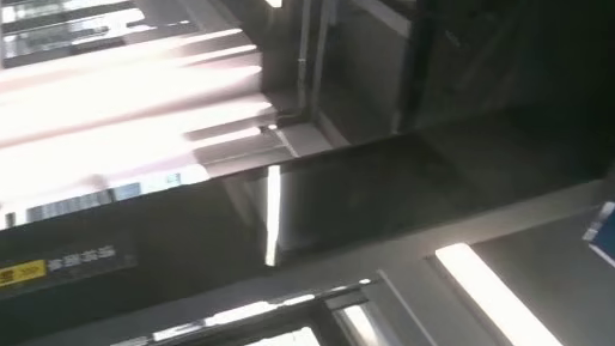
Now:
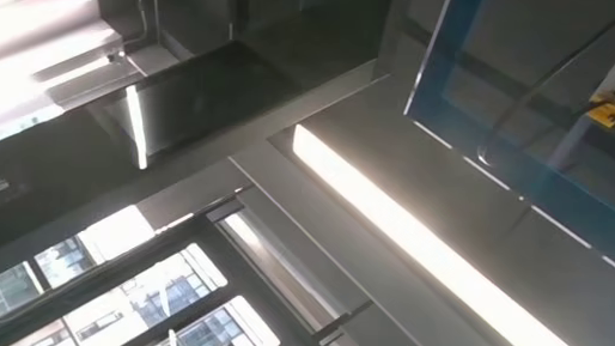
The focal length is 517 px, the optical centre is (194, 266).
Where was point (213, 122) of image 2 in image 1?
[368, 225]
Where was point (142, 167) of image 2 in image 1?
[270, 263]
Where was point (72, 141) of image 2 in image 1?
[197, 216]
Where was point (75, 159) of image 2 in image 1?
[196, 238]
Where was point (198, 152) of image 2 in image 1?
[342, 258]
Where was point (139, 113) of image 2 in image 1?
[278, 198]
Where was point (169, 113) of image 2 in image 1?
[316, 204]
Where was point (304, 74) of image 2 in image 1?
[495, 186]
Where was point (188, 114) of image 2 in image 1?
[339, 209]
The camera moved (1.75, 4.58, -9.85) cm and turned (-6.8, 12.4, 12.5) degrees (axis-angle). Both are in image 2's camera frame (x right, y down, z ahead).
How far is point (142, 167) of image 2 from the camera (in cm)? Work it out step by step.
Same point in image 1: (270, 263)
Lens distortion: small
Corrected for the turn = (270, 263) rotated by (6.8, -12.4, -12.5) degrees = (149, 198)
Parallax in y = 198 - 167 = 31 px
Pixels from centre = 198 - 266 = -68 px
Depth = (focal length * move down - pixels from centre * move ahead) / parallax = (517 * 4.58 - (-68) * (-9.85)) / 31 = (2367.86 - 669.8) / 31 = 1698.06 / 31 = 54.8 cm
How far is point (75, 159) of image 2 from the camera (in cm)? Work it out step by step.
Same point in image 1: (196, 238)
Lens distortion: small
Corrected for the turn = (196, 238) rotated by (6.8, -12.4, -12.5) degrees = (69, 187)
Parallax in y = 187 - 159 = 28 px
Pixels from centre = 187 - 266 = -79 px
Depth = (focal length * move down - pixels from centre * move ahead) / parallax = (517 * 4.58 - (-79) * (-9.85)) / 28 = (2367.86 - 778.15) / 28 = 1589.71 / 28 = 56.8 cm
